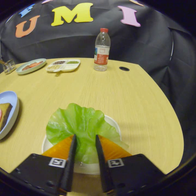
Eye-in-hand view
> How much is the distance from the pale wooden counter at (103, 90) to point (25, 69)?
18.4 in
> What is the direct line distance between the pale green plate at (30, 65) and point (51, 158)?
21.0 in
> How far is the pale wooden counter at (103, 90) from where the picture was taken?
10.7 in
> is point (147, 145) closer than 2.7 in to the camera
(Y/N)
N
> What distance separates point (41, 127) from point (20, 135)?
2.4 in
